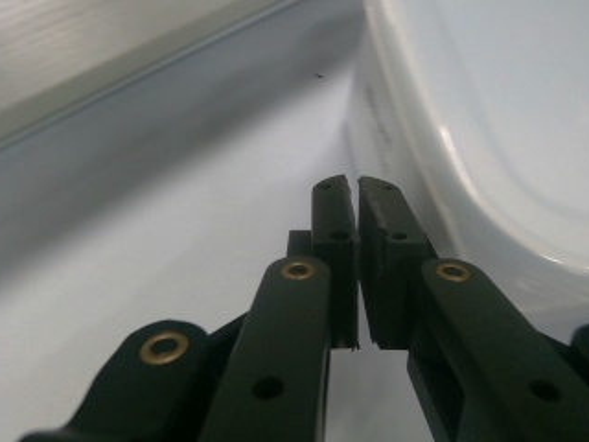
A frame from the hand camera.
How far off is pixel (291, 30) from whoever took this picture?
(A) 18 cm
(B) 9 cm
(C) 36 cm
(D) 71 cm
(A)
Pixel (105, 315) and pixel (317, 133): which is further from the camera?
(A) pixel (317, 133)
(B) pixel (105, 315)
(A)
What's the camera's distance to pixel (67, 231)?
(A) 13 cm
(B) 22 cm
(A)
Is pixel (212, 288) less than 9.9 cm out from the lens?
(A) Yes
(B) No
(B)
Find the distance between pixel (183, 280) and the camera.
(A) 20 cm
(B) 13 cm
(B)
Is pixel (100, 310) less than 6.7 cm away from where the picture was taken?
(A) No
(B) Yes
(A)
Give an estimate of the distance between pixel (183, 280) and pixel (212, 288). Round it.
1 cm.
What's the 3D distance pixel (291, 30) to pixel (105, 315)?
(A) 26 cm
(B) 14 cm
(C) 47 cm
(B)
